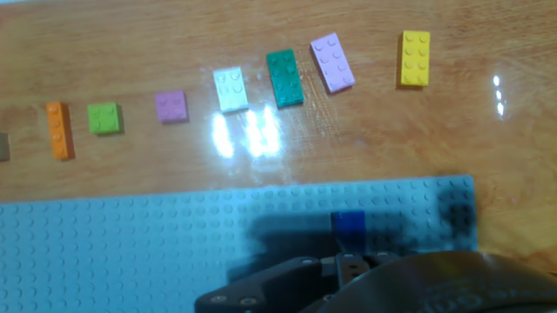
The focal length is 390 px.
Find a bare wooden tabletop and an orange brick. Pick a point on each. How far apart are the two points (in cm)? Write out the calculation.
Bare wooden tabletop: pixel (260, 165), depth ~ 23.4 cm
Orange brick: pixel (57, 130), depth ~ 22.1 cm
Gap across the image ~ 11.4 cm
Depth gap = 23.4 - 22.1 = 1.3 cm
Total distance = sqrt(gap across the image**2 + depth gap**2) = sqrt(11.4**2 + 1.3**2) = 11.5 cm
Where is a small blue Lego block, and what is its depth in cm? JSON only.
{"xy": [349, 223], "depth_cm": 22.1}
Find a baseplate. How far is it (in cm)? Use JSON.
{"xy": [130, 243], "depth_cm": 22.5}
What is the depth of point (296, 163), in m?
0.23
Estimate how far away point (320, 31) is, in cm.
24.1
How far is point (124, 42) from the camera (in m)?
0.23
